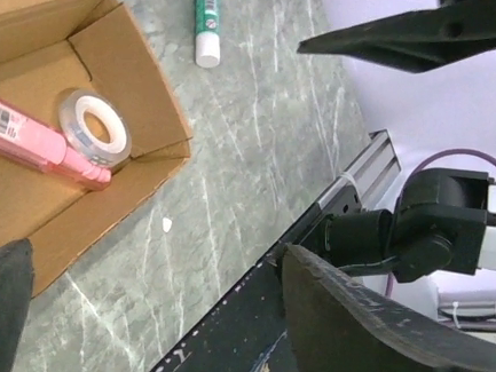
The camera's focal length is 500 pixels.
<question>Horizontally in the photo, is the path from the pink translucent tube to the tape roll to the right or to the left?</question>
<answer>right</answer>
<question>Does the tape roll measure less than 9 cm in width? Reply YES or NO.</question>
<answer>YES</answer>
